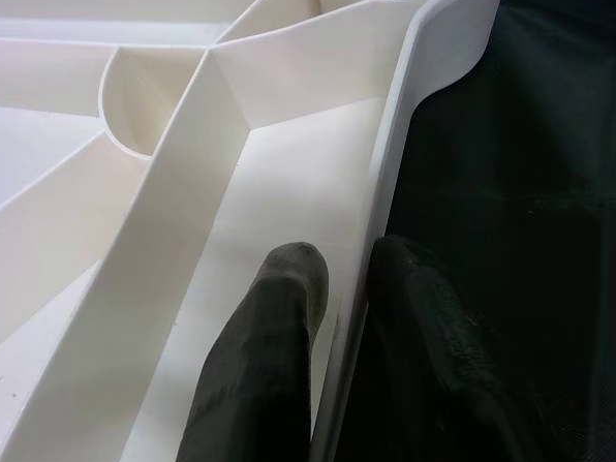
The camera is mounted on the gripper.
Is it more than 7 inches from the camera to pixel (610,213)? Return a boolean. false
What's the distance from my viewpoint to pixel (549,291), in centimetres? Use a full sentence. Relative to the camera, pixel (549,291) sits at a depth of 10.0 centimetres.
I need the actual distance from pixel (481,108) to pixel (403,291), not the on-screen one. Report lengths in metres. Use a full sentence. The direct distance between pixel (481,108) and pixel (403,291) works out to 0.087 metres.
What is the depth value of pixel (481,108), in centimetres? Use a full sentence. In camera coordinates, pixel (481,108) has a depth of 13.2 centimetres.
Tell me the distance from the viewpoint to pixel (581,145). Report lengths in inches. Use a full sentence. Measured from the camera, pixel (581,145) is 4.5 inches away.
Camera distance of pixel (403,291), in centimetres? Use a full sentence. The camera is separated from pixel (403,291) by 7.2 centimetres.
